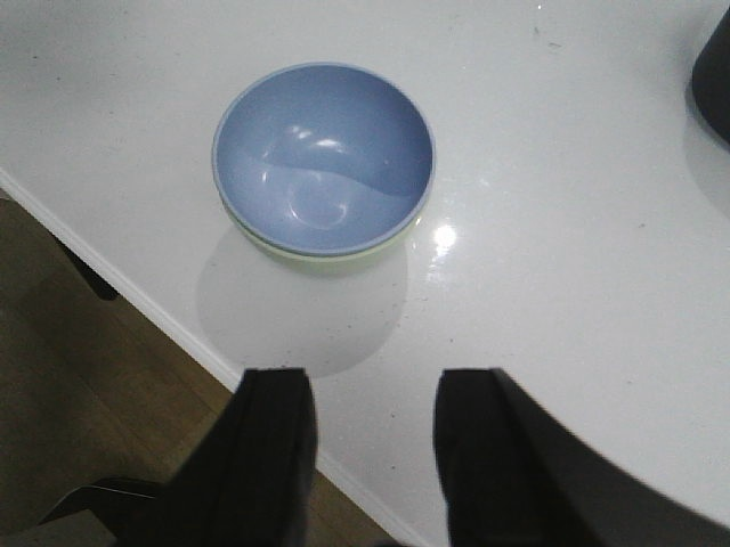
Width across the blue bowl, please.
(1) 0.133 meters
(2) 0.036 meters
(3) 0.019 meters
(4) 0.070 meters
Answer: (1) 0.133 meters
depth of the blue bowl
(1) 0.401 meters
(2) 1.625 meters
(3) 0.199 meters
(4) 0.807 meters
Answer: (1) 0.401 meters
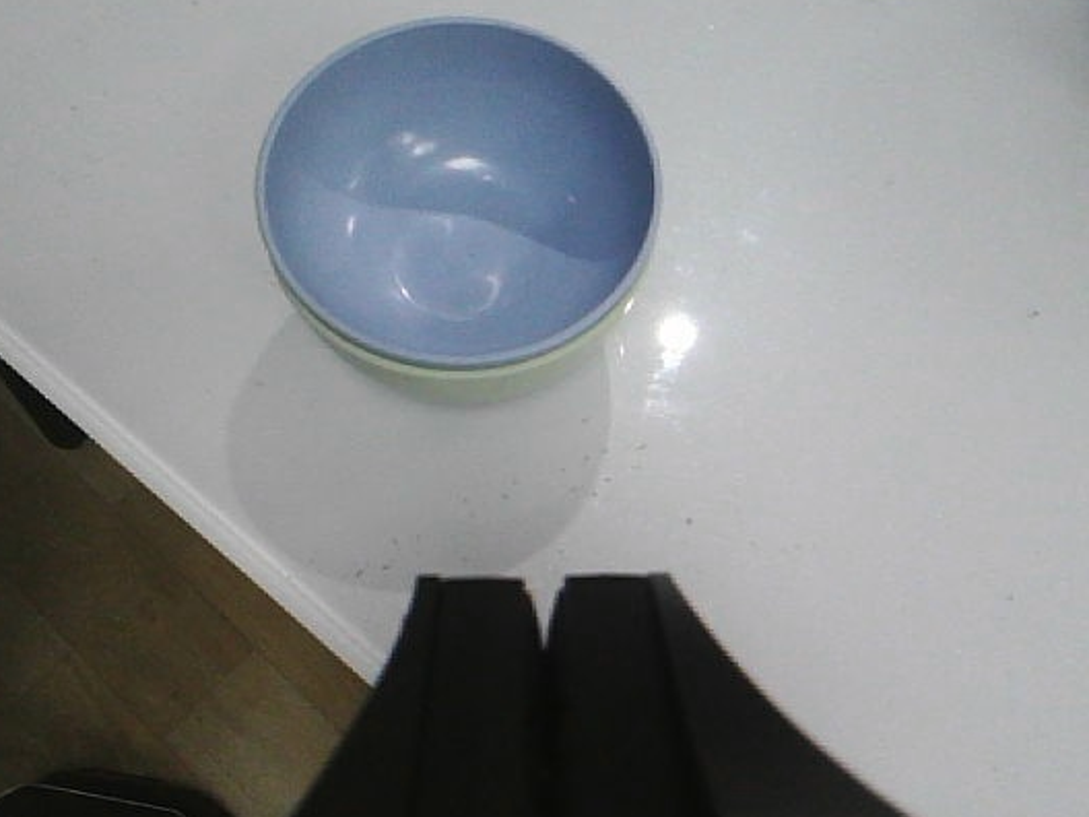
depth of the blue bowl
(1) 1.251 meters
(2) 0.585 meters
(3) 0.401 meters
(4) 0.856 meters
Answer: (3) 0.401 meters
